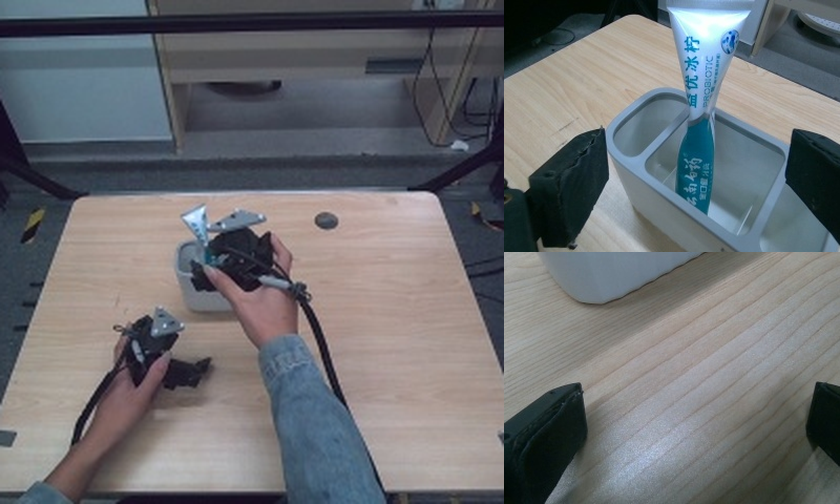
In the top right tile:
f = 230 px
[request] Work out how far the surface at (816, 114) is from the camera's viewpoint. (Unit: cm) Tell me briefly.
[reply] Approximately 32.4 cm.
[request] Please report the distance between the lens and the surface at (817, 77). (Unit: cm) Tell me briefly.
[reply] 125.5 cm, roughly.
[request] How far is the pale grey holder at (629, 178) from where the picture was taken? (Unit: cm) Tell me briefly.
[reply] I'd estimate 15.4 cm.
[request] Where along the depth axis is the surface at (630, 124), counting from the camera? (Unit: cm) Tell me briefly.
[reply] 17.9 cm or so.
